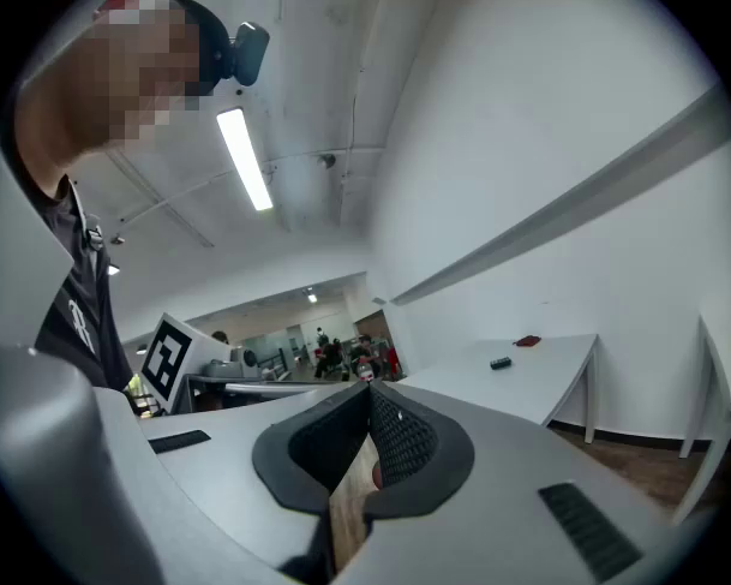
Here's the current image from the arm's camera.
The spot at (322, 284) lies at roughly 2.77 m from the camera.
Of the spot at (381, 137) and the spot at (420, 365), nearest the camera position is the spot at (381, 137).
Comparing the spot at (249, 326) with the spot at (445, 201), the object at greater depth is the spot at (249, 326).
The z-distance from the camera to the spot at (301, 320) is 4.61 m.
From the look of it, the spot at (449, 341) is 1.79 m from the camera.
The Euclidean distance from the spot at (420, 365) to the spot at (449, 341) measures 1.02 m.
The actual distance between the spot at (445, 201) and the spot at (301, 320) is close to 4.35 m.
